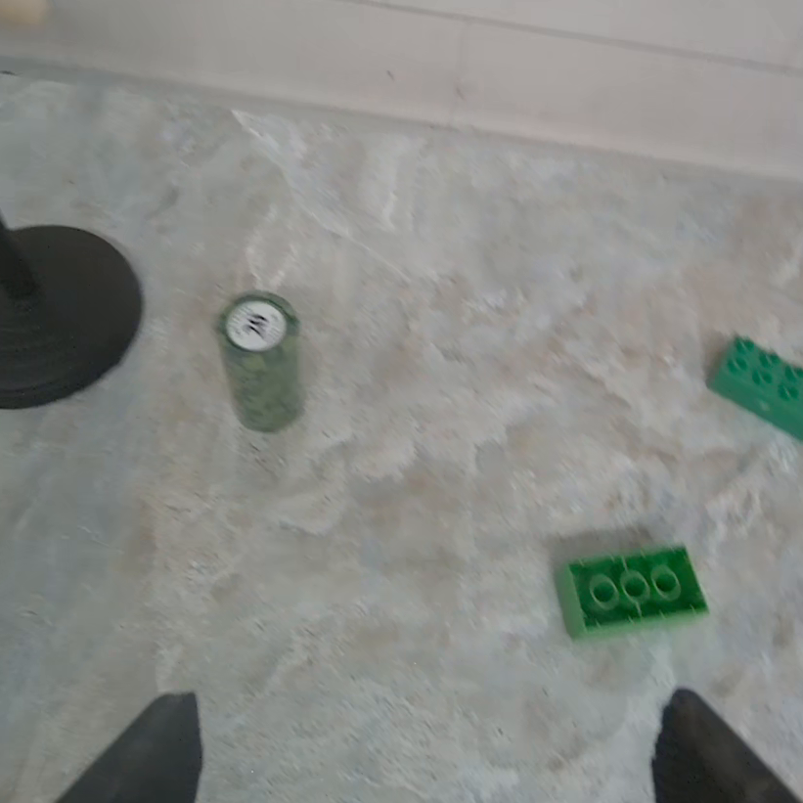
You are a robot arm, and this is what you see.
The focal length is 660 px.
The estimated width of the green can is 3.3 cm.
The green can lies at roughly 31.2 cm from the camera.
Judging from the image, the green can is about 7.0 cm long.
